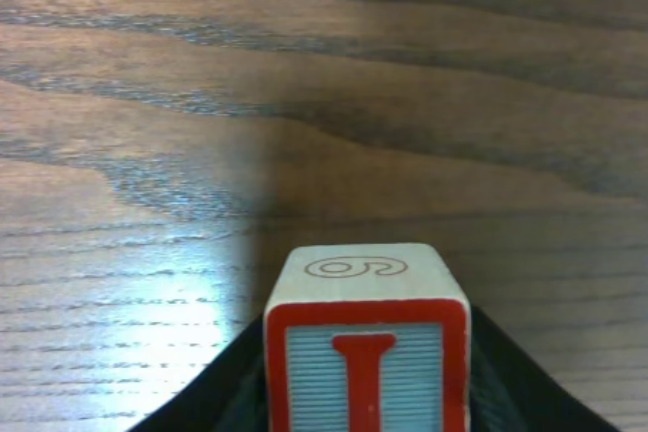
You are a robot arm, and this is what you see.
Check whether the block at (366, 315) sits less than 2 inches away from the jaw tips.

yes

